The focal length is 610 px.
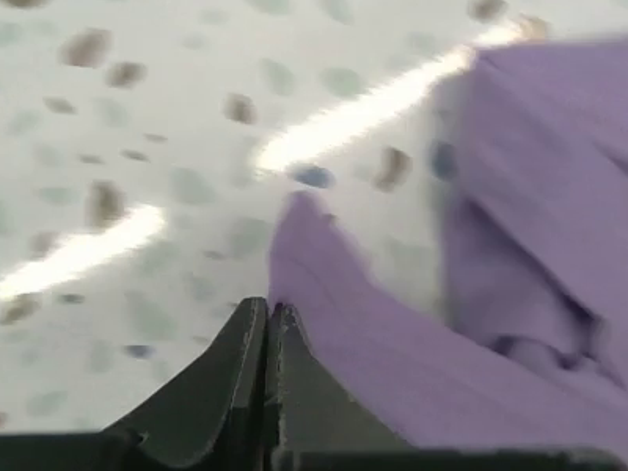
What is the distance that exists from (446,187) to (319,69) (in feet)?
0.247

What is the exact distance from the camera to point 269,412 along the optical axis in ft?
0.272

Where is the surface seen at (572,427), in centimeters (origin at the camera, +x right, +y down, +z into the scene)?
(10.2, 7.6, 24.5)

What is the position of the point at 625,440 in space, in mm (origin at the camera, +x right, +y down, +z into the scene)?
(124, 81, 247)

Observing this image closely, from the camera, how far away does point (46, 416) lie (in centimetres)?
27.3

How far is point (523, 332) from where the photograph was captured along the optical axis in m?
0.245

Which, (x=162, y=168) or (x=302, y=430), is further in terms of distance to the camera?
(x=162, y=168)

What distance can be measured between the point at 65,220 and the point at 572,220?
214 mm

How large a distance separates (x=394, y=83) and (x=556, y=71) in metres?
0.067

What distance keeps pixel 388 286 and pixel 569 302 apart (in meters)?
0.074

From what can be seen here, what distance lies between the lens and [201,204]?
0.874 ft

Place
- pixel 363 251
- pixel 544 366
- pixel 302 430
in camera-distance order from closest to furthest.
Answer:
pixel 302 430
pixel 544 366
pixel 363 251

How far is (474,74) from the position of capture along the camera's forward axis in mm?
249

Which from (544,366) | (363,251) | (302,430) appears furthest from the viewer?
(363,251)

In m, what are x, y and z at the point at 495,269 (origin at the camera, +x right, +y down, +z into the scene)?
(0.075, 0.014, 0.257)

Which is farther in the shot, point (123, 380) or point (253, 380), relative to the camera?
point (123, 380)

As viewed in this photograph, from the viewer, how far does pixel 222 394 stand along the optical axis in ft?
0.290

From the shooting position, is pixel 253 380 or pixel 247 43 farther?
pixel 247 43

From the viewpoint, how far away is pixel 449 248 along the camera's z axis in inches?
10.56

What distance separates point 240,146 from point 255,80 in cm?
2.9

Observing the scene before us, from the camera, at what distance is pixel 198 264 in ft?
0.881

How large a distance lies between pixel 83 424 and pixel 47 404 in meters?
0.018

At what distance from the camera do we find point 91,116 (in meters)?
0.262
